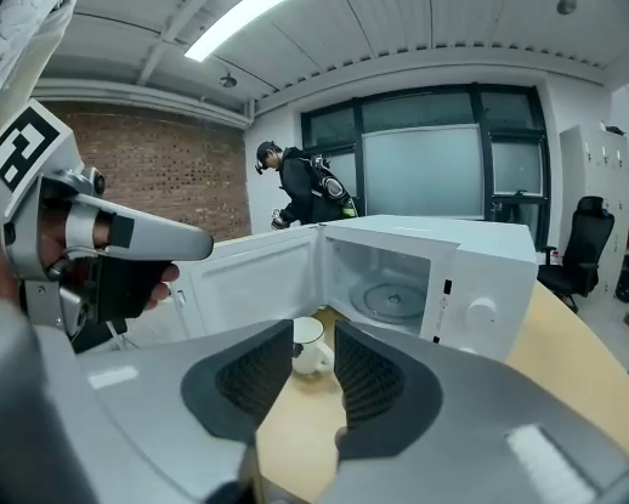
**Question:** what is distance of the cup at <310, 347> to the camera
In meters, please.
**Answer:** Approximately 0.298 meters

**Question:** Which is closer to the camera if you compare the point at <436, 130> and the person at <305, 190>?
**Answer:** The person at <305, 190>

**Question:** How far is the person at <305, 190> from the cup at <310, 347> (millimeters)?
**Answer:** Approximately 1172 millimeters

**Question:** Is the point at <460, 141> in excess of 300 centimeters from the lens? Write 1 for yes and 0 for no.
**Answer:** 0

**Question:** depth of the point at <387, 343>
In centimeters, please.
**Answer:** Approximately 7.9 centimeters

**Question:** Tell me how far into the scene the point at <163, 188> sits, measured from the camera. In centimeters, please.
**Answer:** Approximately 202.8 centimeters

